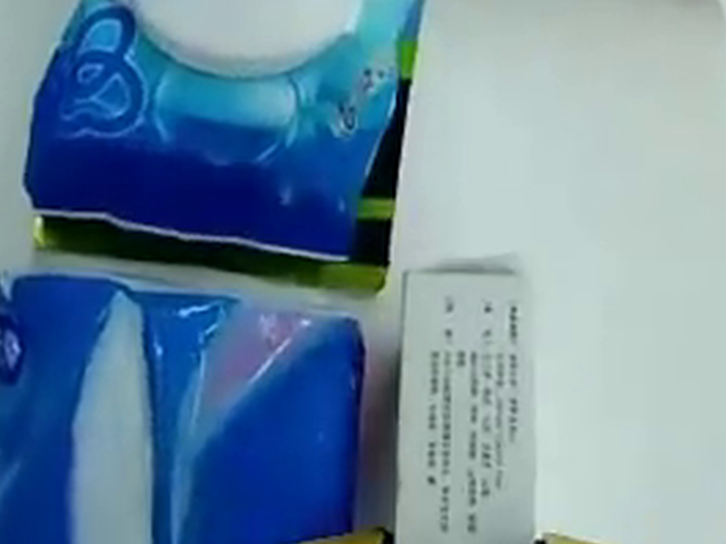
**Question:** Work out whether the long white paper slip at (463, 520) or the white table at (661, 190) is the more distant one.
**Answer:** The white table.

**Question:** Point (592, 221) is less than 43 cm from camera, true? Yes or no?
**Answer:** Yes.

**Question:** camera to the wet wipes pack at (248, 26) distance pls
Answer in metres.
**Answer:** 0.122 m.

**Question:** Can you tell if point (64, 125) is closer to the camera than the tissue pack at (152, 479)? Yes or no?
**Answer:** No.

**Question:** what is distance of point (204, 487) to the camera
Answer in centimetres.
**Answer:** 11.1 cm.

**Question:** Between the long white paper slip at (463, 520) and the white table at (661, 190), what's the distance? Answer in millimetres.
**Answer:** 159 mm.

